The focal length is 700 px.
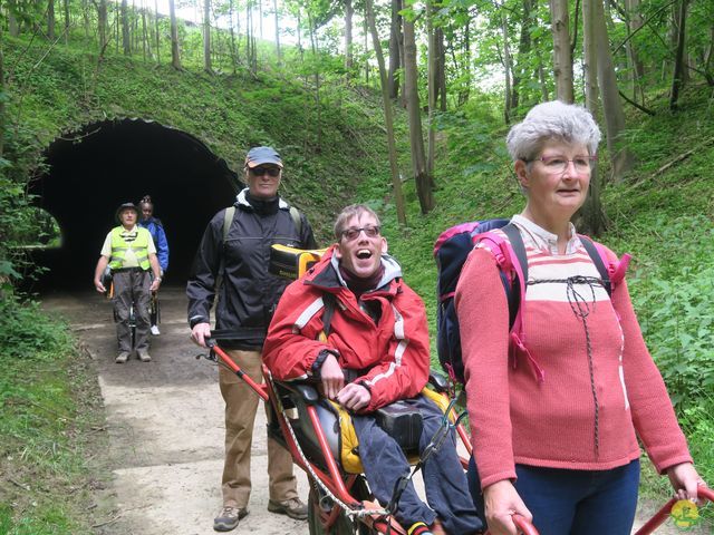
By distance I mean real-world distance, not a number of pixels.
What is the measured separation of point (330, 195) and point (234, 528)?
12.8 meters

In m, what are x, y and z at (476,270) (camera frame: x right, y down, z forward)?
(0.32, 0.01, 1.83)

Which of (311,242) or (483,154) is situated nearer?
(311,242)

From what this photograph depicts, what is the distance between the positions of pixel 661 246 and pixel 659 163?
2.85 meters

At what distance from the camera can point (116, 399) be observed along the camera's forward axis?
7.31 metres

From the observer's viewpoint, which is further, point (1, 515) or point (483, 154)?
point (483, 154)

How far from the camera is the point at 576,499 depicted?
6.03ft

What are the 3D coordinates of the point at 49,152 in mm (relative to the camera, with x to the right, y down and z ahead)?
(-5731, -2153, 12961)

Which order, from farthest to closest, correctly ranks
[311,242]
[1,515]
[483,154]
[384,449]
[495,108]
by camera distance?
[495,108]
[483,154]
[311,242]
[1,515]
[384,449]

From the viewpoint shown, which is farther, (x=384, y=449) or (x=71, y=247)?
(x=71, y=247)

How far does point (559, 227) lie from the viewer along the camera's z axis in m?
1.92

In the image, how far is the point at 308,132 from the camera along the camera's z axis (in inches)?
738

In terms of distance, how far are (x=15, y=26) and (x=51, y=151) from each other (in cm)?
404

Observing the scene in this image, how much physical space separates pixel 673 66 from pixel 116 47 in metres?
15.2

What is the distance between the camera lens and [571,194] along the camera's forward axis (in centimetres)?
187

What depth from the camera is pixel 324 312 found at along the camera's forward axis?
137 inches

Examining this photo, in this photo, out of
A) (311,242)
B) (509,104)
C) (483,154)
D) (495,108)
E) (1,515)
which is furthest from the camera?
(495,108)

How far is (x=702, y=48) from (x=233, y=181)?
8959 mm

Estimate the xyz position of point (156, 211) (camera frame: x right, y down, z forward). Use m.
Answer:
(-6.19, -1.74, 21.50)

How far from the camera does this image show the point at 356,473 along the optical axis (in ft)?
10.0

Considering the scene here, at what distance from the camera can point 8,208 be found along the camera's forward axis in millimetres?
8656

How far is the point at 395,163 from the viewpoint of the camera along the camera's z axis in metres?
14.7

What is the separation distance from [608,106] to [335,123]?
1087 cm
